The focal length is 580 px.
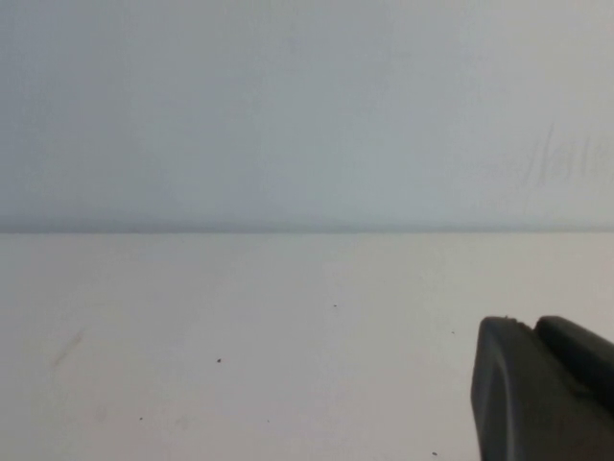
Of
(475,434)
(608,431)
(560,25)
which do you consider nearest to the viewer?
(608,431)

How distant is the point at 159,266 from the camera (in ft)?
2.43

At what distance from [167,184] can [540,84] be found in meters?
0.49

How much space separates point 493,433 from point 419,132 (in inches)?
27.19

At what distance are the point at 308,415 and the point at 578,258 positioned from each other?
434 mm

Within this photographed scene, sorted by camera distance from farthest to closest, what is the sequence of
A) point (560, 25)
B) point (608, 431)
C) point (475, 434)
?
point (560, 25), point (475, 434), point (608, 431)

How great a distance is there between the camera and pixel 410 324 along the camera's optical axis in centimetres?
58.4

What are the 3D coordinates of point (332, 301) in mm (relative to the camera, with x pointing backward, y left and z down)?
(-636, -32, 69)

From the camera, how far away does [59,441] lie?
441 millimetres

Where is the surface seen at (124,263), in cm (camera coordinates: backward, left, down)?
(-75.1, 23.1, 3.3)

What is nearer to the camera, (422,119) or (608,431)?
(608,431)

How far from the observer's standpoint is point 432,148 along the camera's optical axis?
2.434 ft

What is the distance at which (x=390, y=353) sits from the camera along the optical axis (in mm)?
536

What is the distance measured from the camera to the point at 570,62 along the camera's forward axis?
26.75 inches

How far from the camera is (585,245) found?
0.75m

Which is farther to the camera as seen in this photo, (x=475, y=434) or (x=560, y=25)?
(x=560, y=25)

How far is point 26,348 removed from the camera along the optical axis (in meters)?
0.57

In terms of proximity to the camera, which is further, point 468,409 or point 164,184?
point 164,184

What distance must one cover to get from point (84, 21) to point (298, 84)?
10.29 inches

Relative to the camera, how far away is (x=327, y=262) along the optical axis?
28.86 inches

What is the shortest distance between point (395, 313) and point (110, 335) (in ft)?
0.95

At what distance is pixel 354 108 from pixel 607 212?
1.199 ft

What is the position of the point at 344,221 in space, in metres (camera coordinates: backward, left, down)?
(-0.804, -0.058, -0.024)
